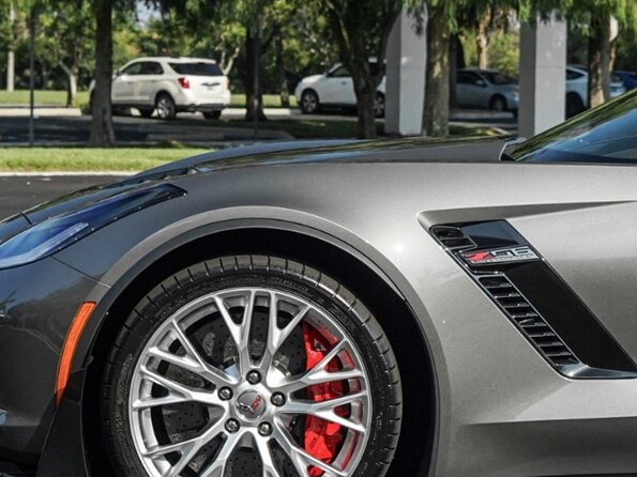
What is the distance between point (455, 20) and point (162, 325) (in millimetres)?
23073

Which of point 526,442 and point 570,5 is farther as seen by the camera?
point 570,5

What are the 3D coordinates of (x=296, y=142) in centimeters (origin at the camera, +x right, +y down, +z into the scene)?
(-7, -31, 572)

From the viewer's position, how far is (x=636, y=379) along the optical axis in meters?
4.33

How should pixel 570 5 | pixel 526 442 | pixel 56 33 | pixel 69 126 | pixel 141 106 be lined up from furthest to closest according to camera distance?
pixel 56 33, pixel 141 106, pixel 69 126, pixel 570 5, pixel 526 442

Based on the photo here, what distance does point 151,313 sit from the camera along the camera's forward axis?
4.45 m

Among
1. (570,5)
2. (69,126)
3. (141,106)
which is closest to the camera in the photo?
(570,5)

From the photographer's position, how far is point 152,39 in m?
79.8

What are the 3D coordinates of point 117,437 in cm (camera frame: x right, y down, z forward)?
(-51, 50, 446)

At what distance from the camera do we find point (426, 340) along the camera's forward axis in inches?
172

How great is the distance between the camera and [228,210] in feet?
14.7

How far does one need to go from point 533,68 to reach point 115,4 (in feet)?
27.1

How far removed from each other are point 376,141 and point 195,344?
1110 mm

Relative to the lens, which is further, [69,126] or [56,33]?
[56,33]

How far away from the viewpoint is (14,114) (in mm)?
48544

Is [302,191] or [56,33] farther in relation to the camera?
[56,33]

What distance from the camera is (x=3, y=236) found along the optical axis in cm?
493

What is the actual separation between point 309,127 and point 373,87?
7832 mm

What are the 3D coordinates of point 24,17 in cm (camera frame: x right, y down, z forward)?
(-524, -395, 3172)

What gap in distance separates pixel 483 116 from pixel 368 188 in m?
48.7

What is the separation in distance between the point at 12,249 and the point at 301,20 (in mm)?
55035

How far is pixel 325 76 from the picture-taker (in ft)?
171

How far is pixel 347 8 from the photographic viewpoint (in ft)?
104
